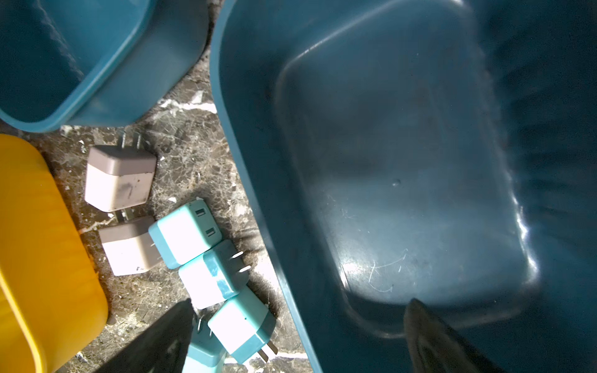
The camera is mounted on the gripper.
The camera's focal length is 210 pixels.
Query: Seen from the wrist camera, should the robot steer its gripper right or left to retreat from the plug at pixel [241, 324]?
Result: Right
Query: If a tag for the gripper must sit beside it facing away from the plug, should it go on the gripper's right or left side?
Result: Right
